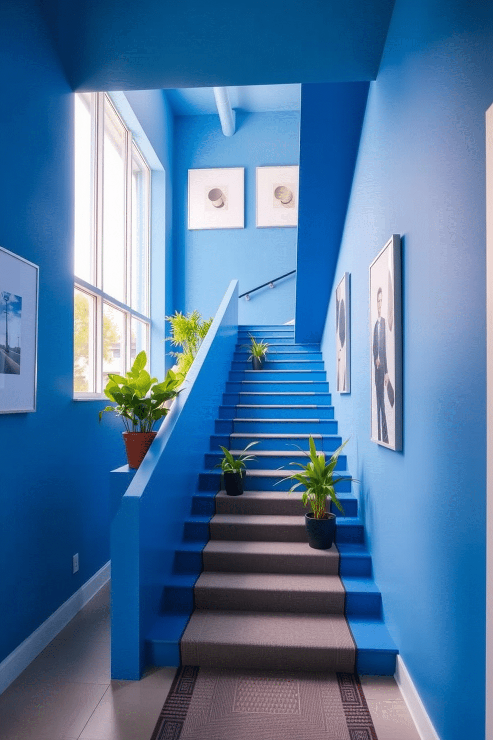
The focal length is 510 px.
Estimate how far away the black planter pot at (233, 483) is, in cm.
358.0
